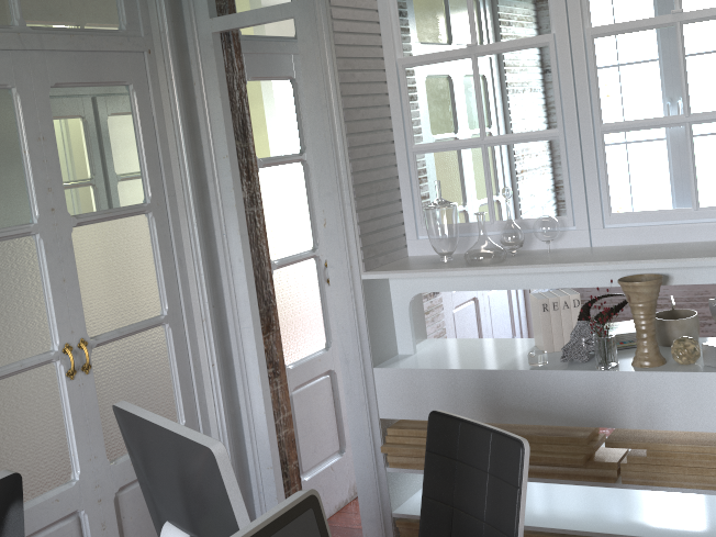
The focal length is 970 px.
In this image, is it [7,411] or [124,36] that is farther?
[124,36]

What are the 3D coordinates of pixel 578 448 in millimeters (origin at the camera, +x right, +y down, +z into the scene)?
(720, 588, 3165)

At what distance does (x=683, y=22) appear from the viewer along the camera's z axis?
3.06 metres

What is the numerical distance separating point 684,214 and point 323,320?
1.87 m

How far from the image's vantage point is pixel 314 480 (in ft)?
14.3

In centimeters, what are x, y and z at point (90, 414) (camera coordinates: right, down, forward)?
(-88, 48, 330)

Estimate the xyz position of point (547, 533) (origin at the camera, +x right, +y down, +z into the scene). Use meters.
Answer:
(0.64, 0.90, 3.31)

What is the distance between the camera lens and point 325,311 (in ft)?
14.8

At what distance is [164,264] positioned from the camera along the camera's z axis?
11.8 ft

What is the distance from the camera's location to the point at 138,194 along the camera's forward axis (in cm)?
354

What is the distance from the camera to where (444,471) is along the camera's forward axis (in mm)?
2625

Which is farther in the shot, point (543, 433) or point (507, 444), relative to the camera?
point (543, 433)

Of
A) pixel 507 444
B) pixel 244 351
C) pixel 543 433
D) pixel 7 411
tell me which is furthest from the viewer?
pixel 244 351

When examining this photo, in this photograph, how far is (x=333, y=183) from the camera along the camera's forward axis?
344 centimetres

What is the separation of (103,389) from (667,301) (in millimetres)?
4494

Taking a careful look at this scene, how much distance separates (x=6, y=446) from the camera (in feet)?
9.96

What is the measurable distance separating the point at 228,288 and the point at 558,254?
1.28 m

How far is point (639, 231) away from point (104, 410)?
191 cm

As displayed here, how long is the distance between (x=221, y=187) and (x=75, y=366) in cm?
88

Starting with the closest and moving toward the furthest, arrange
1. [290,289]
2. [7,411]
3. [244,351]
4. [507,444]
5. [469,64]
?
[507,444]
[7,411]
[469,64]
[244,351]
[290,289]

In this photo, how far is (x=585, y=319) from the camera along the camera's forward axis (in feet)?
10.7

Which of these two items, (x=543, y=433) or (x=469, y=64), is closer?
(x=543, y=433)

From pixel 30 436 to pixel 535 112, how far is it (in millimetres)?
1983
